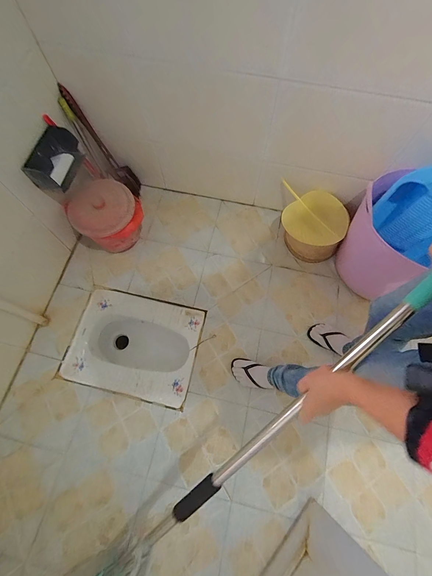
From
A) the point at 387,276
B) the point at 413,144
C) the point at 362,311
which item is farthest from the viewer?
the point at 362,311

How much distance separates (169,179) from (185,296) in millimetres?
562

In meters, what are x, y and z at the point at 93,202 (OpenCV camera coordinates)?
(-0.462, -0.322, 1.019)

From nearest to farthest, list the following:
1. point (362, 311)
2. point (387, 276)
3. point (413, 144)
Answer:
point (413, 144) < point (387, 276) < point (362, 311)

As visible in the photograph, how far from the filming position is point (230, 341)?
108.5 centimetres

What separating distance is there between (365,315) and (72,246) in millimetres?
1260

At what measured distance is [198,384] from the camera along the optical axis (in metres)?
1.02

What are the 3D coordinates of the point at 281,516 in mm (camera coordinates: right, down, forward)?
(214, 745, 880)

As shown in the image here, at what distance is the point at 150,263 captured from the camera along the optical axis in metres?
1.18

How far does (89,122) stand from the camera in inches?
41.21

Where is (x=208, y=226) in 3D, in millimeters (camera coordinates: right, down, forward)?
(-37, -288, 1253)

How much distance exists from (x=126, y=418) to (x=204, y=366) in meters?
0.34

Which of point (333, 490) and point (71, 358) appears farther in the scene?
point (71, 358)

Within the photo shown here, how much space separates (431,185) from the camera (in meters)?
0.85

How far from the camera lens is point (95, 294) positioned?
1.15 m

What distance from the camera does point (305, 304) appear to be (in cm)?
114.7

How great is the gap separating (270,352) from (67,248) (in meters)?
0.97

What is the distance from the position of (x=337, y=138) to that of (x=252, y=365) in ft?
2.76

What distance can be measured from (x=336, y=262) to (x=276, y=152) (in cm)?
52.8

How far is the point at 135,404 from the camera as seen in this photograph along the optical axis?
1011mm

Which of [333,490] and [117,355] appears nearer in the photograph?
[333,490]

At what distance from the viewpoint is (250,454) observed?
20.06 inches

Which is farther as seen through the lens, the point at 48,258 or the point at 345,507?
the point at 48,258
